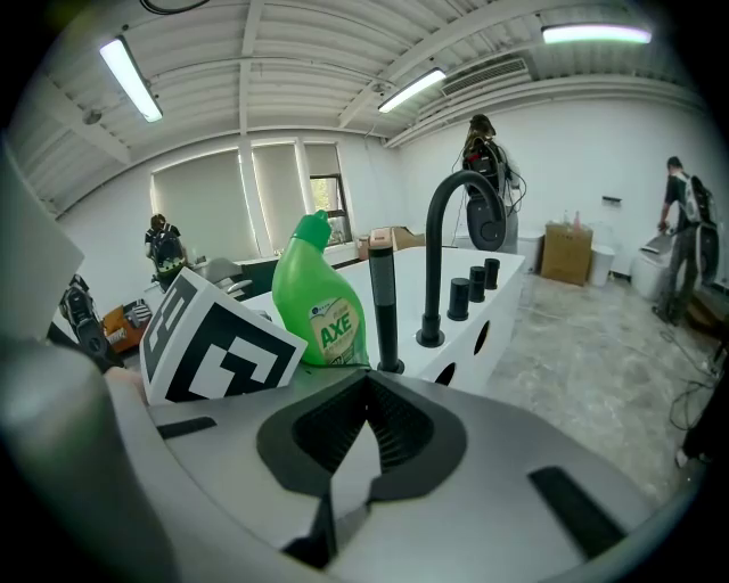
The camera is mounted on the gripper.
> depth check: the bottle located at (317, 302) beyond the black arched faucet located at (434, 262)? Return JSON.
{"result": false}
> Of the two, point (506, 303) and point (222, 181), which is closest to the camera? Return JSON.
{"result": "point (506, 303)"}
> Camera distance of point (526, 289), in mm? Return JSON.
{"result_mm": 1372}
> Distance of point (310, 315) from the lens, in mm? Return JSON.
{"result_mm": 136}
